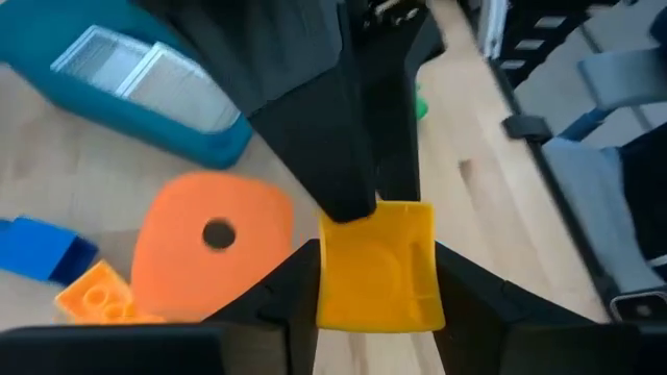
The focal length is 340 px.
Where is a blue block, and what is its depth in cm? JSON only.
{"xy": [36, 250], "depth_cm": 20.2}
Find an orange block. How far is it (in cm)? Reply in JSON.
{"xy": [99, 297], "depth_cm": 20.7}
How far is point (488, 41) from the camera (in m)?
0.41
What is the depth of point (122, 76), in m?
0.28
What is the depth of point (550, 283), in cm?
29.3
